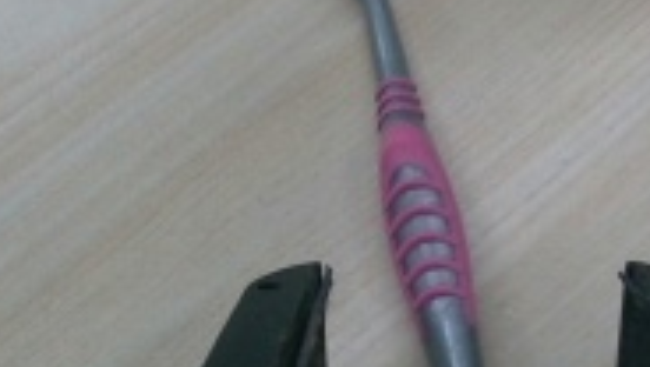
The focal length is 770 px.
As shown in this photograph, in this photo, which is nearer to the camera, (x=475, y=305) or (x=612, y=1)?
(x=475, y=305)

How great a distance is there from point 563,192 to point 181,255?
2.79 inches

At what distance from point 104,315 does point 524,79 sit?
0.296ft

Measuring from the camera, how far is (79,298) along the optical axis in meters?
0.144

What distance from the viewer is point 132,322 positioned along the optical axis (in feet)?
0.461

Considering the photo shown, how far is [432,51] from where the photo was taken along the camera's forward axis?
154mm

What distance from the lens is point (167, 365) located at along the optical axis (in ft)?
0.447

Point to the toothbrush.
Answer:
[425,224]

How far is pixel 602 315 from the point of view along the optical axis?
126 millimetres

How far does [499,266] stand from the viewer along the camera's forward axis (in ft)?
0.437

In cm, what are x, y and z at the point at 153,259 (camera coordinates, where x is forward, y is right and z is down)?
(14.5, -3.1, 1.4)

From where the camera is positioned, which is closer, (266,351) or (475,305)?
(266,351)

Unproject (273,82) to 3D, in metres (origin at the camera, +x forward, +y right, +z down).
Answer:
(0.157, -0.010, -0.020)

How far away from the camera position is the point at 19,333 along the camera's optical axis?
0.470 feet

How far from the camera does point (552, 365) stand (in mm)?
124

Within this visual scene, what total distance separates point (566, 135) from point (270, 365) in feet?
0.284

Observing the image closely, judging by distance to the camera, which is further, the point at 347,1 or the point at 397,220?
the point at 347,1

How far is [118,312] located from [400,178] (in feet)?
0.185
